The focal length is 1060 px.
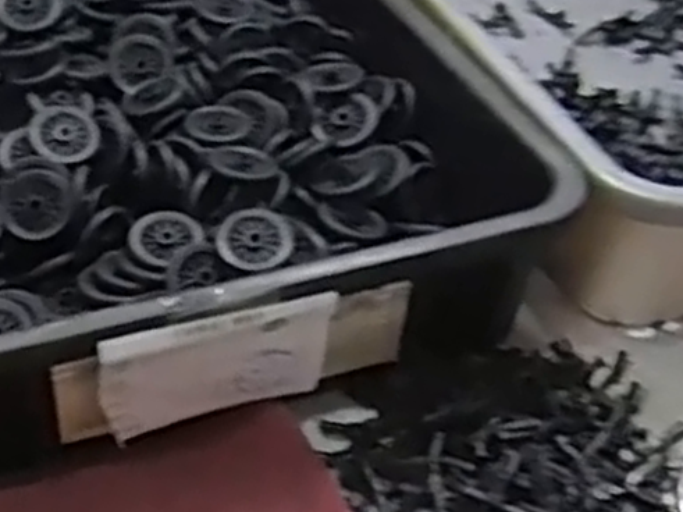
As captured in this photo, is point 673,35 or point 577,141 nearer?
point 577,141

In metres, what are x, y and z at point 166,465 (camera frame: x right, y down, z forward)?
(-0.080, 0.096, 0.482)

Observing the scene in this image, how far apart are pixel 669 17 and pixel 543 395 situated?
0.404 m

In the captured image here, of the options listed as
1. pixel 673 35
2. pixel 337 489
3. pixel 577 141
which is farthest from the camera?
pixel 673 35

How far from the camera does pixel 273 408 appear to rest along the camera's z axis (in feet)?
1.680

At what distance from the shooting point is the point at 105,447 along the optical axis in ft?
1.571

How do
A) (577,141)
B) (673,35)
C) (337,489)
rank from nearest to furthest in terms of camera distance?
(337,489), (577,141), (673,35)

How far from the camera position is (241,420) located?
1.654 ft

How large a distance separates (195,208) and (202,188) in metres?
0.011

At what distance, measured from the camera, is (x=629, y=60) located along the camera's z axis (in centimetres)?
78.0

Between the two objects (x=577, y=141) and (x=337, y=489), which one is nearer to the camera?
(x=337, y=489)

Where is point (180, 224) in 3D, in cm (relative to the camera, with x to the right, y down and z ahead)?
(-8.3, -1.6, 54.3)

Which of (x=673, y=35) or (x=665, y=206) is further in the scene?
(x=673, y=35)

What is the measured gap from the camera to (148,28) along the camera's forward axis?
62.8cm

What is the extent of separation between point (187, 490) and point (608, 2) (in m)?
0.539

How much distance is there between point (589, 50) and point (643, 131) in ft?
0.329

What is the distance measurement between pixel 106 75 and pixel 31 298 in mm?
158

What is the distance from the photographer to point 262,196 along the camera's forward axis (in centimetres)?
57.2

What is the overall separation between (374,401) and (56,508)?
0.538 ft

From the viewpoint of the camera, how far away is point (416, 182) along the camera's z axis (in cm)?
60.2

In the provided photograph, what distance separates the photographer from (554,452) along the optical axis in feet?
1.631

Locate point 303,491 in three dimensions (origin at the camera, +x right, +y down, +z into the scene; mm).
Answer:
(-18, 105, 482)

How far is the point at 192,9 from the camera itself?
672mm
